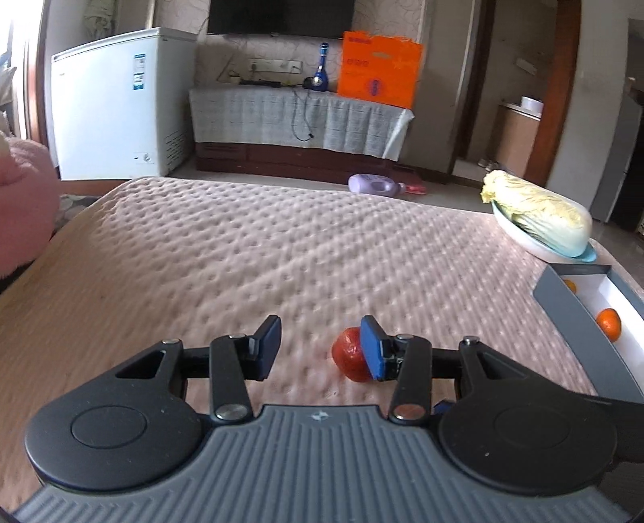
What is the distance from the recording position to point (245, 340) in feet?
0.340

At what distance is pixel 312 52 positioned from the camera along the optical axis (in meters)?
1.610

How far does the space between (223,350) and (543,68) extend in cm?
423.8

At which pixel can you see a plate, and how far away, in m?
[519,237], 0.341 m

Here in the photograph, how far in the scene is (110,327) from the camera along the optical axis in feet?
0.578

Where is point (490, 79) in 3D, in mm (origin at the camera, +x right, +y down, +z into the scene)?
(1920, -1964, 2609)

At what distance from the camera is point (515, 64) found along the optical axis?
8.003ft

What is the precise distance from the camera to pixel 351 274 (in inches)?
10.66

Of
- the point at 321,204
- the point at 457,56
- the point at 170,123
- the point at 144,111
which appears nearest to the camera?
the point at 321,204

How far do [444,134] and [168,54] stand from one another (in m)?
1.825

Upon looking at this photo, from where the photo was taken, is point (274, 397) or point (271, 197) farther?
point (271, 197)

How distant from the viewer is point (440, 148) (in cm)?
194.5

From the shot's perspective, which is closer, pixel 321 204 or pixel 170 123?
pixel 321 204

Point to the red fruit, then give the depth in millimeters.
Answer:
(351,354), 165 millimeters

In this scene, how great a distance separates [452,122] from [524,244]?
186.0cm

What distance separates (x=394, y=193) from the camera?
1.617m

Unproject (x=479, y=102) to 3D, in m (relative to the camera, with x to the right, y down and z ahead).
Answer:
(1.802, -1.709, 2.773)

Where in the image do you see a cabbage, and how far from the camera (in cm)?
[535,213], 35.8 cm

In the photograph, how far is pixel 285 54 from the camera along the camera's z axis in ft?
5.366

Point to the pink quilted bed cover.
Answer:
[250, 258]

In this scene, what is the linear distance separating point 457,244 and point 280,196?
0.766ft
